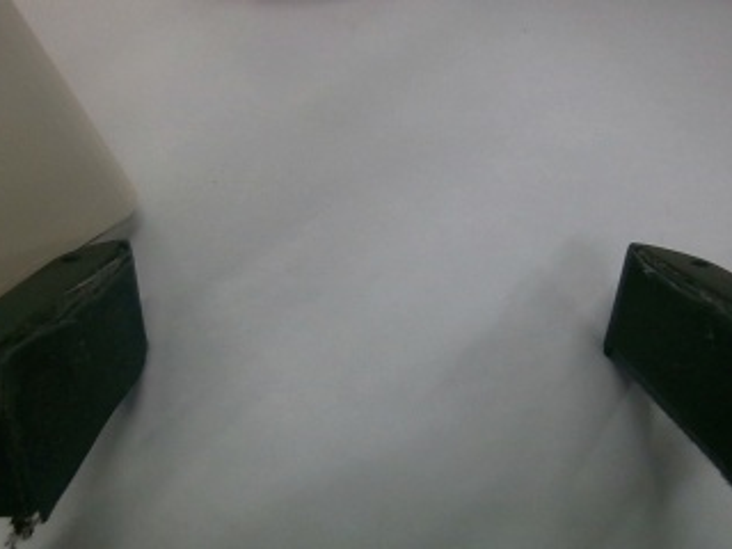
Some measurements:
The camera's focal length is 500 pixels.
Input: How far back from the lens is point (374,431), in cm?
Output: 9.1
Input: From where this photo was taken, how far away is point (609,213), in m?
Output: 0.113
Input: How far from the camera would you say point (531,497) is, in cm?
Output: 8.8
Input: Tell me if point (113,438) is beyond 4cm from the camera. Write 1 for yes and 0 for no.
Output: 1
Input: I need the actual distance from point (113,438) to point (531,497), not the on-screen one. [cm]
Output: 7.5
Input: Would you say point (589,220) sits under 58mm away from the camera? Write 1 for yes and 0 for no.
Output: 0
